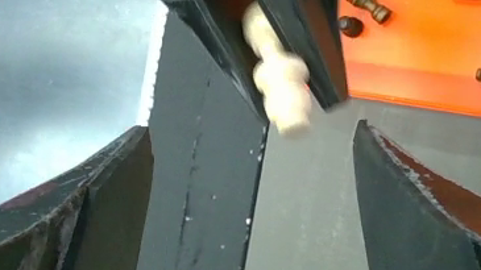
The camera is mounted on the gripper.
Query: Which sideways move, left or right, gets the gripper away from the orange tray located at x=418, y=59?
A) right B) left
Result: B
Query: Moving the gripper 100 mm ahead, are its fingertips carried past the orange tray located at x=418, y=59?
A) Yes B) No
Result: B
